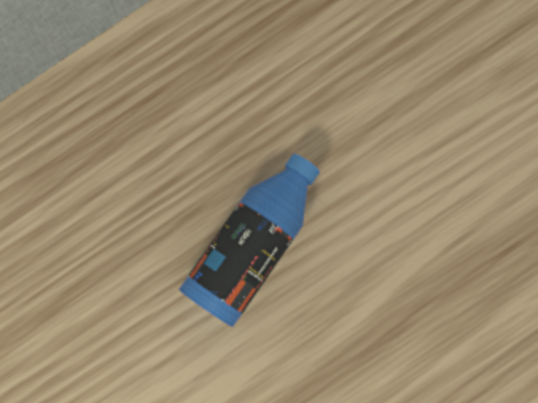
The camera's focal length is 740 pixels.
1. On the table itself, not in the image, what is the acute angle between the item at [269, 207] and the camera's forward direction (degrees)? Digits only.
34
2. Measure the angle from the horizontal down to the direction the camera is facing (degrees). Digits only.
82
